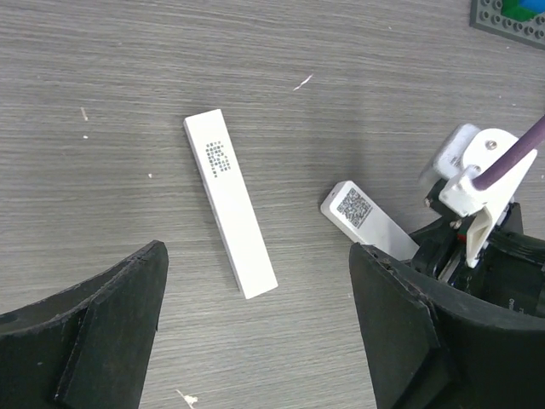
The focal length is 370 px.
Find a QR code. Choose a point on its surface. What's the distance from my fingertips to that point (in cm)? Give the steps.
Where the fingertips would meet: at (263, 250), depth ≈ 14.9 cm
QR code: at (355, 208), depth ≈ 32.8 cm
Ahead = object depth - fingertip depth = 32.8 - 14.9 = 17.9 cm
Right of the fingertips ≈ 7.8 cm
Down from the fingertips ≈ -1.6 cm
Total distance = √(ahead² + right² + down²) = √(17.9² + 7.8² + (-1.6)²) = 19.6 cm
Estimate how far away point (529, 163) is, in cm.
19.8
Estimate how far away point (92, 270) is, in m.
0.283
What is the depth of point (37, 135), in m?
0.272
